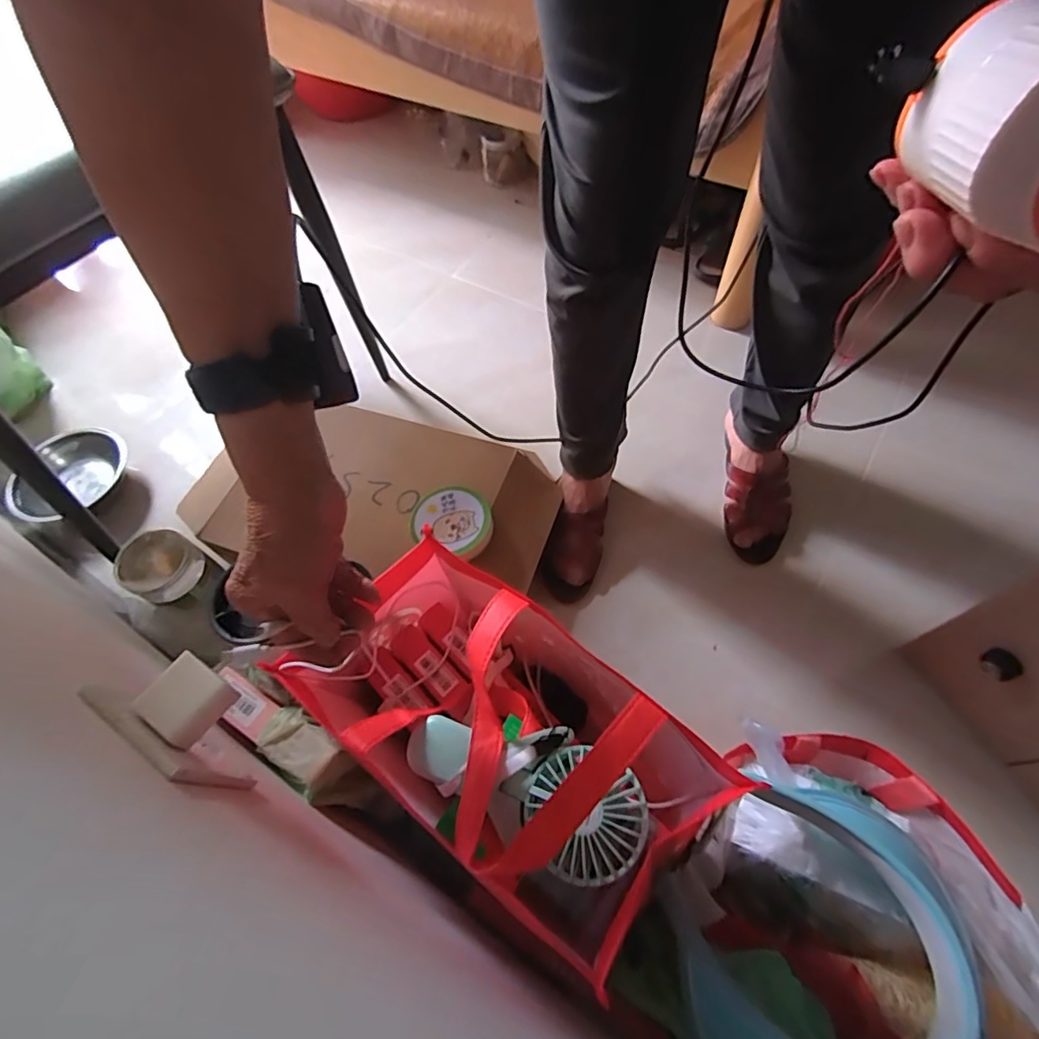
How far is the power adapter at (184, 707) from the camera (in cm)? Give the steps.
Edge pixels: (214, 671), (155, 734)
Actual size ~ 5.2 cm
Apparent size = sqrt((214 - 155)**2 + (734 - 671)**2) = 86 px
Focal length ~ 540 px
Depth = focal length * actual size / apparent size = 540 * 5.2 / 86 = 32.7 cm
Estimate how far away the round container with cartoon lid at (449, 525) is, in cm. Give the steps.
Edge pixels: (410, 524), (493, 524)
Actual size ~ 10.1 cm
Apparent size = 493 - 410 = 83 px
Depth = focal length * actual size / apparent size = 540 * 10.1 / 83 = 65.7 cm
